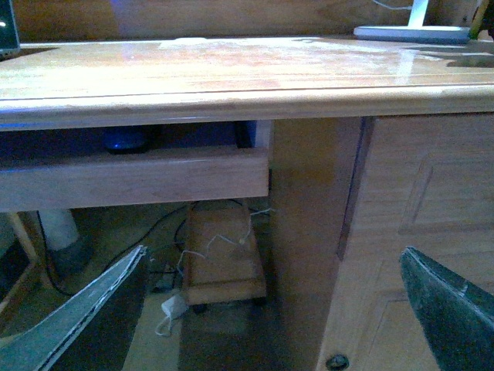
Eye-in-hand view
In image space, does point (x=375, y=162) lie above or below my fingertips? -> above
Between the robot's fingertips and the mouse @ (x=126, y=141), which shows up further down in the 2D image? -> the robot's fingertips
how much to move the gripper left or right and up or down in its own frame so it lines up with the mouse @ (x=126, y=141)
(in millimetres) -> left: 121, then down: 35
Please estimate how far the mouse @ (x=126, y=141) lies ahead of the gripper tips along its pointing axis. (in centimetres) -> 19.5
